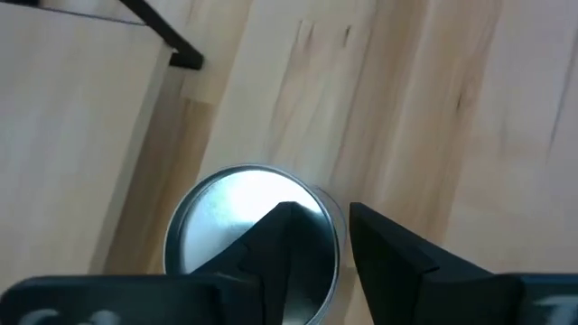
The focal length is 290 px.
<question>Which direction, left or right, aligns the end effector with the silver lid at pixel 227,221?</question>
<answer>Left.</answer>
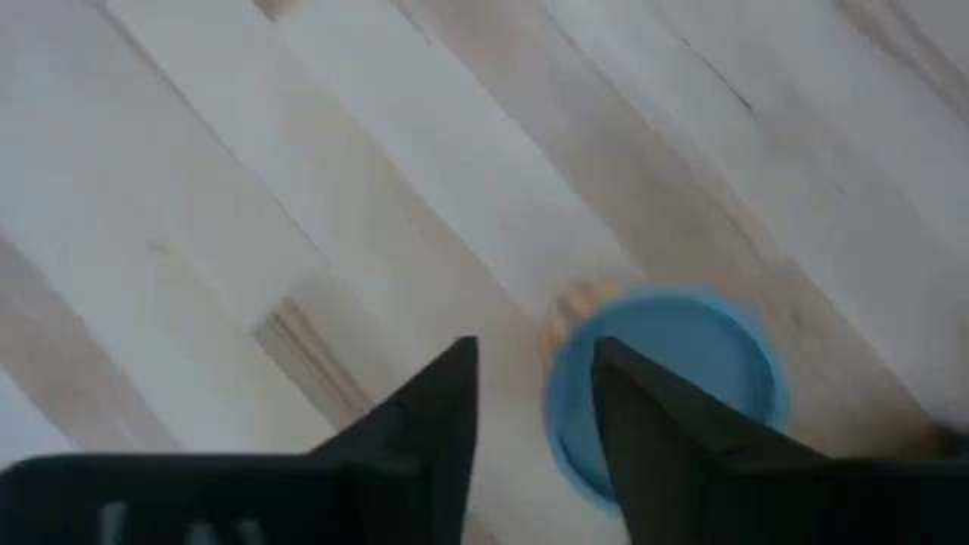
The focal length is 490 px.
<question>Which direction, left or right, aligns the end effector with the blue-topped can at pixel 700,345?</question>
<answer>Right.</answer>
